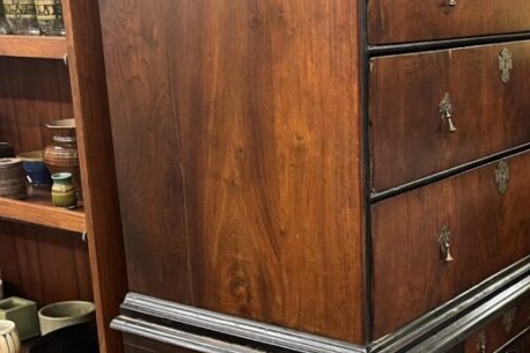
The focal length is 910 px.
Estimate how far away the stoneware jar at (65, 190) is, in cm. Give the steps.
Edge pixels: (63, 172), (63, 208)
Real span ~ 7.2 cm
Apparent span = 208 - 172 = 36 px
Distance from the camera = focal length * real span / apparent span = 910 * 7.2 / 36 = 182.0 cm
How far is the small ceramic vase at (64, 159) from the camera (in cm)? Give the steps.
Edge pixels: (69, 117), (77, 199)
Real span ~ 16.7 cm
Apparent span = sqrt((77 - 69)**2 + (199 - 117)**2) = 82 px
Distance from the camera = focal length * real span / apparent span = 910 * 16.7 / 82 = 185.3 cm
